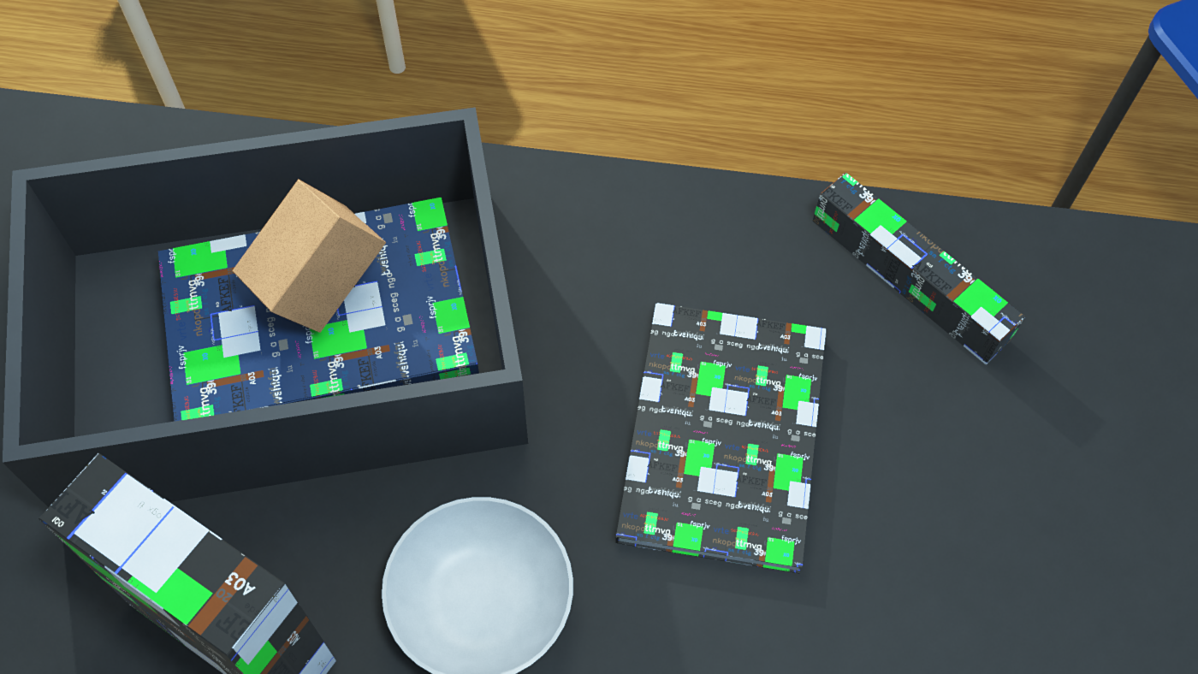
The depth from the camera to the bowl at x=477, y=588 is 1.022 meters.
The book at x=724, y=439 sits 1.072 meters from the camera.
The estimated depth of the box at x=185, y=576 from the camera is 0.827 meters.
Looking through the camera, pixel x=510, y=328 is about 0.999 meters away.
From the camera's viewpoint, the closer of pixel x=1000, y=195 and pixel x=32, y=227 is pixel x=32, y=227.
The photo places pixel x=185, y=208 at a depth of 1.129 meters.
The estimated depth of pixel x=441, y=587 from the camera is 1.022 meters.
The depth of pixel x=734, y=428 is 1.076 meters.
